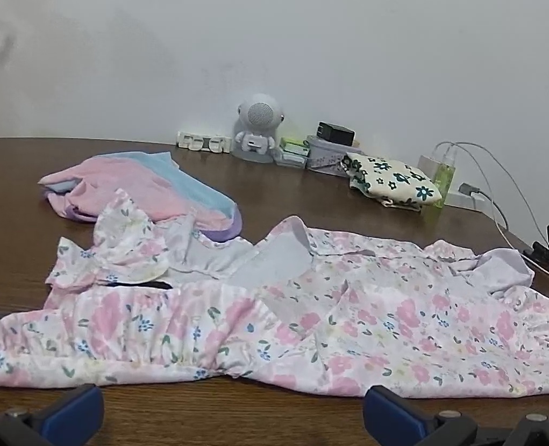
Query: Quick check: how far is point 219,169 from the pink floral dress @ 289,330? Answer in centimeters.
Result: roughly 45.1 cm
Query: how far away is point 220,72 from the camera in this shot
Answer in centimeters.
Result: roughly 76.1 cm
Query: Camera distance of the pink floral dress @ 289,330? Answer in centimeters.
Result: roughly 24.0 cm
